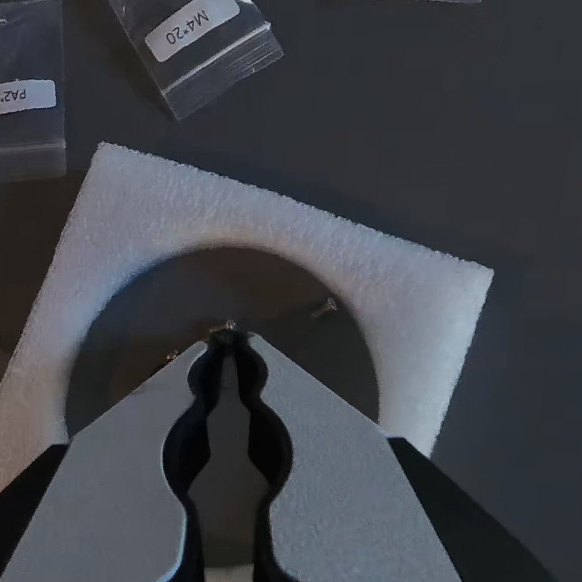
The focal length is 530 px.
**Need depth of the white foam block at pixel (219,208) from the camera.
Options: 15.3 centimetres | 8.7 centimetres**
15.3 centimetres

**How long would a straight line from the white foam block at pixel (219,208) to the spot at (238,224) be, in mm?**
7 millimetres

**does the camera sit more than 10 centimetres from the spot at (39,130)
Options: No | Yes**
Yes

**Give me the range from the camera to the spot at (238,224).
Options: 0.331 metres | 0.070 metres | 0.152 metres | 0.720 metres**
0.152 metres

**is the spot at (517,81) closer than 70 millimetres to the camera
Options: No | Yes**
No

